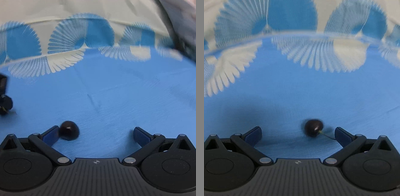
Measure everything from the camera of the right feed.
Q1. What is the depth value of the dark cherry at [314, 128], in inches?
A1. Roughly 5.6 in from the viewpoint.

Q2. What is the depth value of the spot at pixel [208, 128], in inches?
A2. Roughly 5.6 in from the viewpoint.

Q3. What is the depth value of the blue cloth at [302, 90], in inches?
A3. Roughly 7.4 in from the viewpoint.

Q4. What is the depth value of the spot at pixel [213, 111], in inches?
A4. Roughly 6.1 in from the viewpoint.

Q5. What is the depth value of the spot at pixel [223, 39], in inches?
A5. Roughly 7.9 in from the viewpoint.

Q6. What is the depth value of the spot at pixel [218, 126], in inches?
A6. Roughly 5.8 in from the viewpoint.

